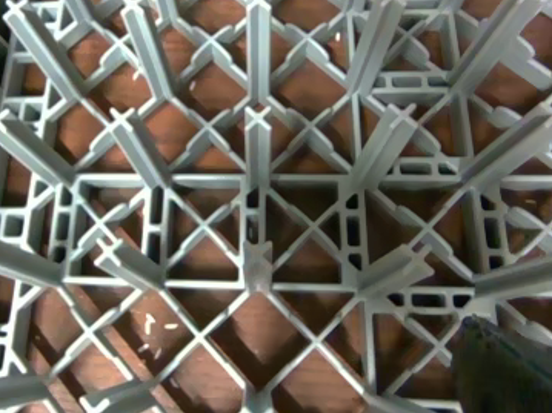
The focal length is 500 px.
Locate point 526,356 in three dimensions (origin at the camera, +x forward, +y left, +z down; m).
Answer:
(0.083, -0.037, 0.023)

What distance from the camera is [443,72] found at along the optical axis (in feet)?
0.906

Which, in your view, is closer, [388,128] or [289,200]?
[388,128]

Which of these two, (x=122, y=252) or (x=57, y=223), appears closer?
(x=122, y=252)

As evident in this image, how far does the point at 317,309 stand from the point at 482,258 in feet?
0.264

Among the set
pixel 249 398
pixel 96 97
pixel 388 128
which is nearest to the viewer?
pixel 388 128

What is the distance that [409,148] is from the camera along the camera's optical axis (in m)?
0.268

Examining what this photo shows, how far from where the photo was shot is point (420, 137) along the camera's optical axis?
0.862 feet

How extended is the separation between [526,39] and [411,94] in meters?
0.079

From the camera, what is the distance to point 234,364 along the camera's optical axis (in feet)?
0.797

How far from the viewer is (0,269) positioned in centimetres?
18.6

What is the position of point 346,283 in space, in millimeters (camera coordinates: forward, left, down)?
(247, -32, 36)

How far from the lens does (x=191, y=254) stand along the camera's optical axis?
254 millimetres

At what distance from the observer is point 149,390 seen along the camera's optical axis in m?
0.232

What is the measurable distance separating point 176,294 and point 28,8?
0.496ft

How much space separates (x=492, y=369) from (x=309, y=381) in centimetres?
16.6

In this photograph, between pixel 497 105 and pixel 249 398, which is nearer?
pixel 249 398

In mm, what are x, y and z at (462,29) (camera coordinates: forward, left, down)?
(288, -101, -98)

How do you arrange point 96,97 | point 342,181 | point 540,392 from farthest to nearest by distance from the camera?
1. point 96,97
2. point 342,181
3. point 540,392

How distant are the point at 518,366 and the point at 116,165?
0.737ft

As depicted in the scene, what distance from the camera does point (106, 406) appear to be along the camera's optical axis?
0.157 m

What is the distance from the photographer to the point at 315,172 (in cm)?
26.7

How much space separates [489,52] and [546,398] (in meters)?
0.199
